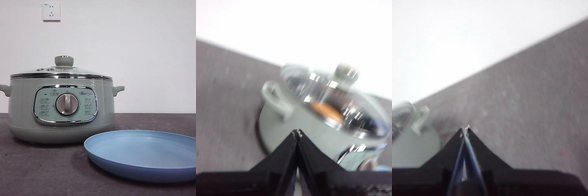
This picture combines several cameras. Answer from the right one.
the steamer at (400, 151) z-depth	36.4cm
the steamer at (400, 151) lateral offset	12.5cm to the left
